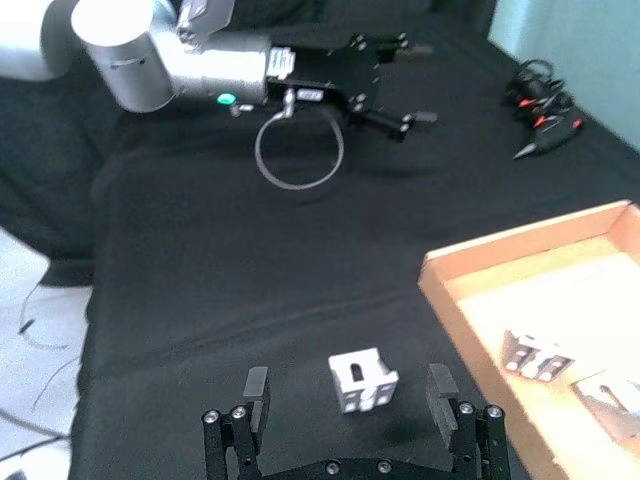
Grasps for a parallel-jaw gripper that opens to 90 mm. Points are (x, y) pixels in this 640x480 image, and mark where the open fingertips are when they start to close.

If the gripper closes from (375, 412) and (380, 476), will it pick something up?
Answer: No

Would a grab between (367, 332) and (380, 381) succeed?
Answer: No

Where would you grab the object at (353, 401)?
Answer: [[304, 401], [424, 399]]

